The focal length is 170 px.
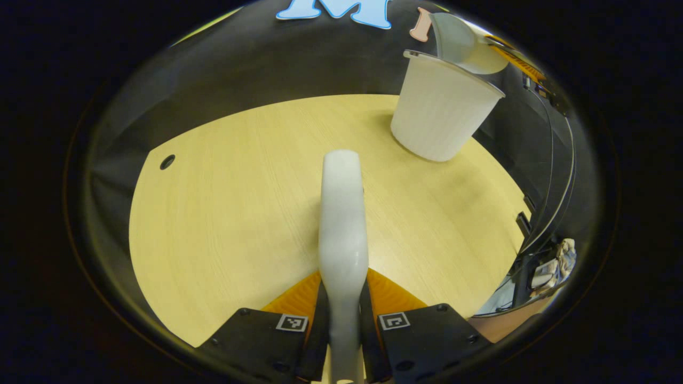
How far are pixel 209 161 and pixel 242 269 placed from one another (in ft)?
0.899

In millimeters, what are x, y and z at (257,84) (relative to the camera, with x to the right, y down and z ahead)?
(-240, -356, 344)

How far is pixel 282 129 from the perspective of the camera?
36.7 cm

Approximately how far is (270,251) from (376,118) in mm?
470

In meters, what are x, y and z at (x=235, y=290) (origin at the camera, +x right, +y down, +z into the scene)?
(-0.155, 0.162, 0.171)

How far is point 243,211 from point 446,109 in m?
0.427

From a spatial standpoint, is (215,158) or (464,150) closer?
(215,158)

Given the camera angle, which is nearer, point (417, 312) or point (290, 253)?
point (417, 312)

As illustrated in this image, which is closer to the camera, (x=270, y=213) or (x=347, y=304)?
(x=347, y=304)

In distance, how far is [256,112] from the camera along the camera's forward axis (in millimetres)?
402

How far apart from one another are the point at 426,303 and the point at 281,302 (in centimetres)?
23.7

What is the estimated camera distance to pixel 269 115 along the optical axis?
398 millimetres

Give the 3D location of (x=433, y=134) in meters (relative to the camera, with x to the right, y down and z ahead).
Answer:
(0.202, -0.146, 0.310)

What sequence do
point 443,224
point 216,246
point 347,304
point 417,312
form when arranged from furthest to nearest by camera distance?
point 443,224
point 216,246
point 347,304
point 417,312

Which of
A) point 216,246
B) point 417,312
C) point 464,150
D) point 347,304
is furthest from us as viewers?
point 464,150

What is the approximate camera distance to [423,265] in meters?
0.233

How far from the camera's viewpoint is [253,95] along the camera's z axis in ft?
1.212

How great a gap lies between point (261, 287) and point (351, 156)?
22.8cm

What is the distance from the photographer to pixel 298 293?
0.105 m

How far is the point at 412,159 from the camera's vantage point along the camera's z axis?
0.371 meters

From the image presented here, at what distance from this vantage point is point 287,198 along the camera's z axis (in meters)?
0.272

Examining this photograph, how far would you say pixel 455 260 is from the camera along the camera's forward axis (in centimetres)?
24.2

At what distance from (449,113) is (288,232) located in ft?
1.253
